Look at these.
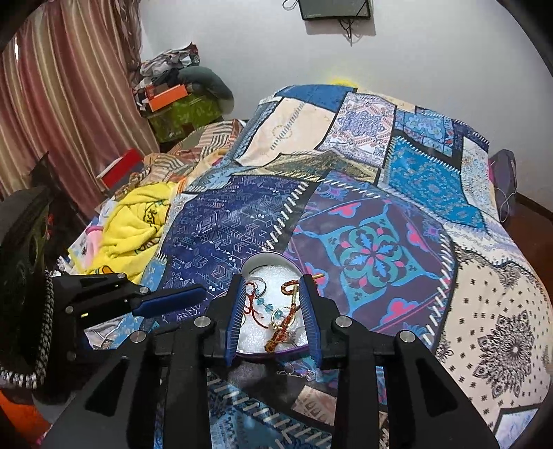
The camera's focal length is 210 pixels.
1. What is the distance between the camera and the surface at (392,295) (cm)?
18.1 cm.
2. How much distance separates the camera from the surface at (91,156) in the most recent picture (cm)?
117.4 cm.
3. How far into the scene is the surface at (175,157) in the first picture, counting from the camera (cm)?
88.8 cm.
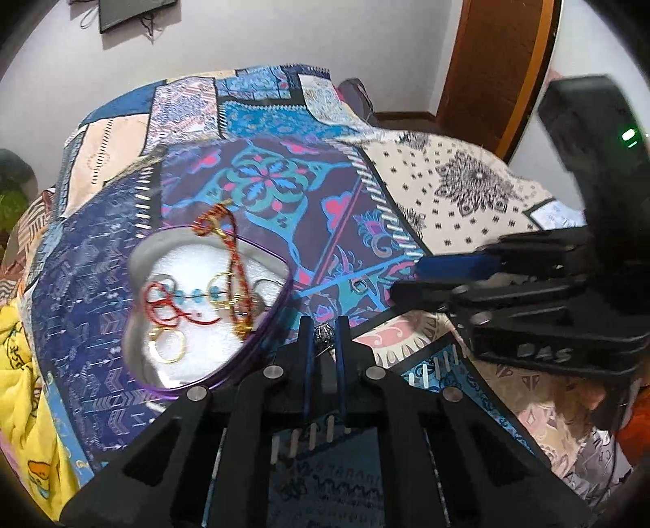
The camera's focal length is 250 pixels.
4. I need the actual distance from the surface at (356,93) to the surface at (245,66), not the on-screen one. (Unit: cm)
67.1 cm.
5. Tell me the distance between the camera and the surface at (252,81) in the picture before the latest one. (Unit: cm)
133.5 cm.
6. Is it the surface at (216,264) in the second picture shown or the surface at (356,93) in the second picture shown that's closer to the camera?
The surface at (216,264) in the second picture shown.
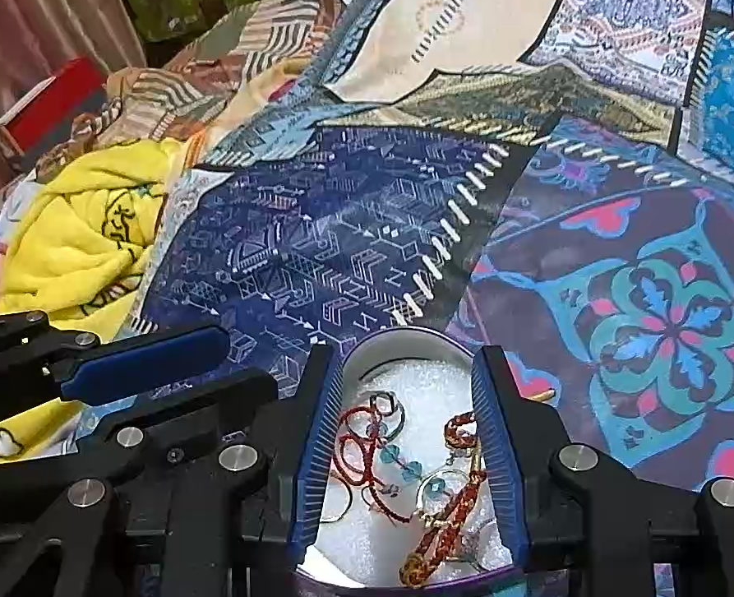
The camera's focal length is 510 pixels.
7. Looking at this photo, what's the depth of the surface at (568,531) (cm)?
6.7 cm.
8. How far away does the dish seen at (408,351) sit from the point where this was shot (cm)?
19.9 cm.
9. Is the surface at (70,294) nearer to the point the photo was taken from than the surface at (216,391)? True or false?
False.
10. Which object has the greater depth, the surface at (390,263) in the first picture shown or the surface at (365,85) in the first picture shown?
The surface at (365,85) in the first picture shown.
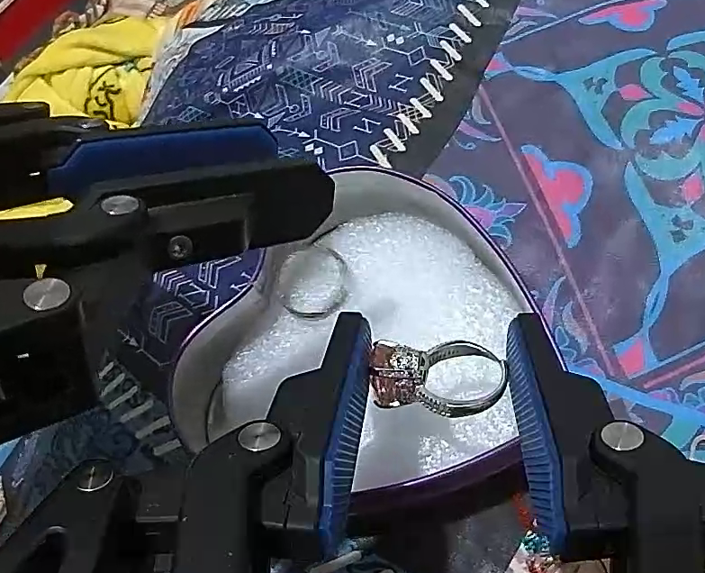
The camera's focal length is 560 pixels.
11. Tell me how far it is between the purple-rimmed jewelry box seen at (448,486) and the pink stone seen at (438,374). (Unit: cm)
2.8 cm.
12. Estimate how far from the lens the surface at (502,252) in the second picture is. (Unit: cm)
12.9 cm.
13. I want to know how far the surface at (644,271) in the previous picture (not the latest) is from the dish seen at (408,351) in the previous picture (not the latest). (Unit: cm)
10.9 cm.
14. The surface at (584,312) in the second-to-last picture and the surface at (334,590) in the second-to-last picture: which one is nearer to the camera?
The surface at (334,590) in the second-to-last picture.
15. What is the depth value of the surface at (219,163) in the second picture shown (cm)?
20.2 cm.
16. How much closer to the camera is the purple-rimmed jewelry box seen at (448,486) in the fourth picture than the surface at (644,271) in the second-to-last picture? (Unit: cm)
7.5 cm.
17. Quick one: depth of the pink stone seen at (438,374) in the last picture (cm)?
13.5 cm.
